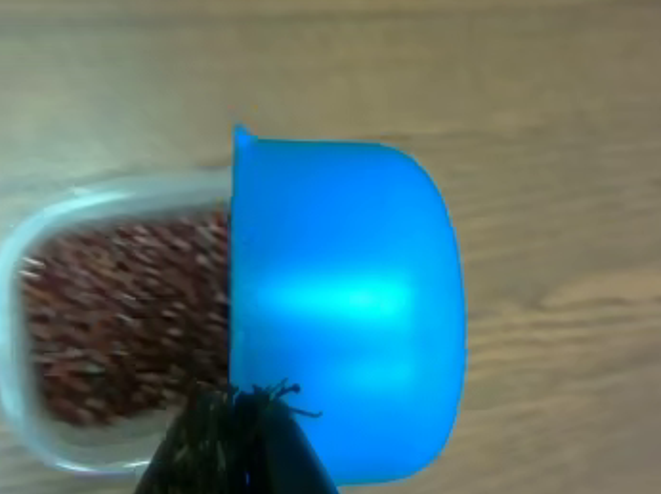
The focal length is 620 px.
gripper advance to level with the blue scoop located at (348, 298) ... 19 millimeters
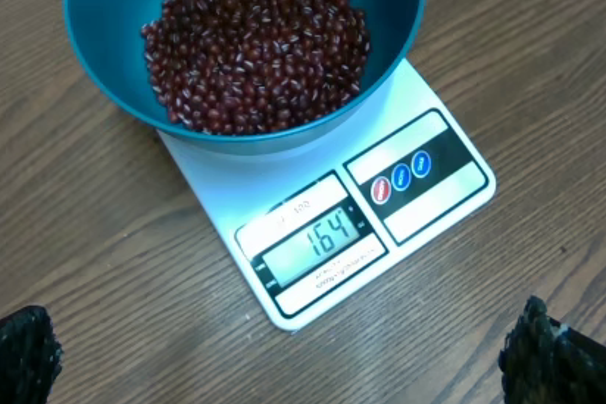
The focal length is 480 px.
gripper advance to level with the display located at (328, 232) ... 151 millimeters
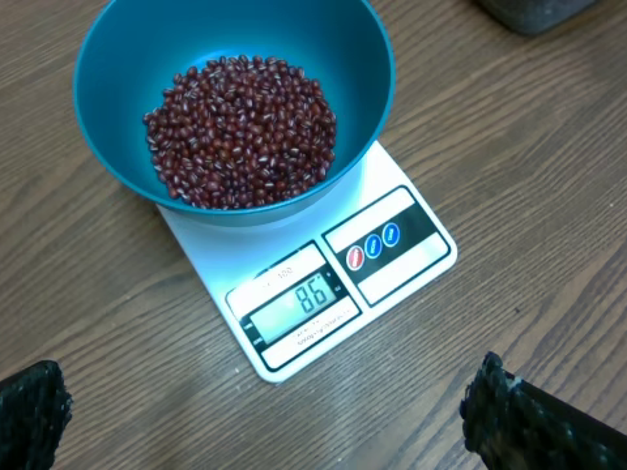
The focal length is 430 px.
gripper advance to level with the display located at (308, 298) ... 151 millimeters
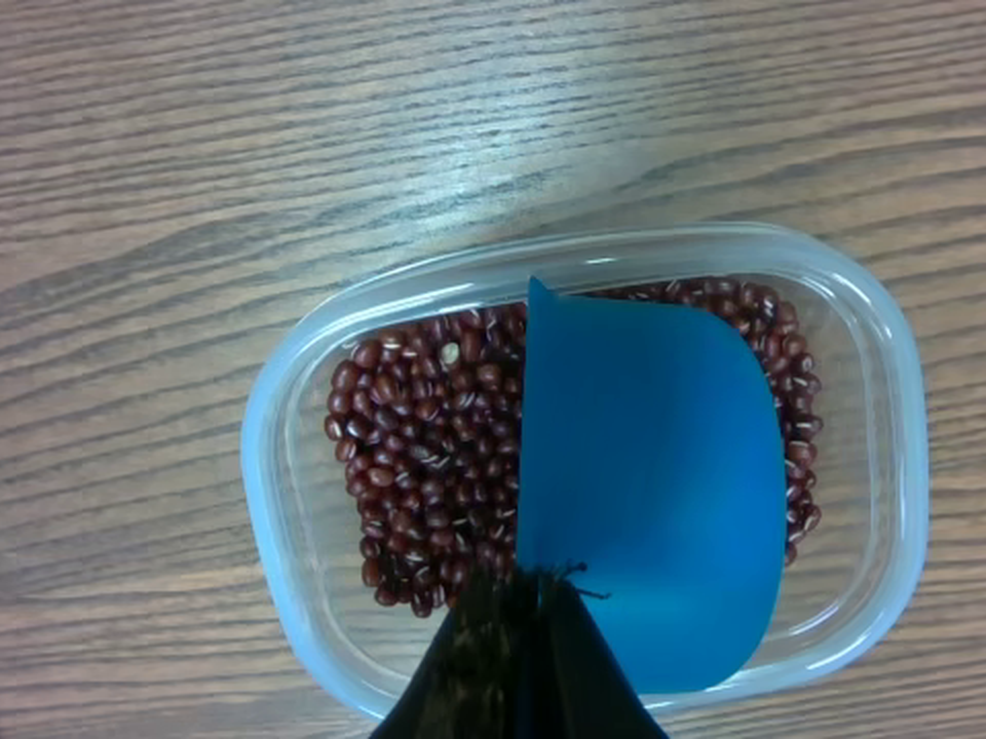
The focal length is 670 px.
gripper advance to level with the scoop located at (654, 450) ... 23 millimeters
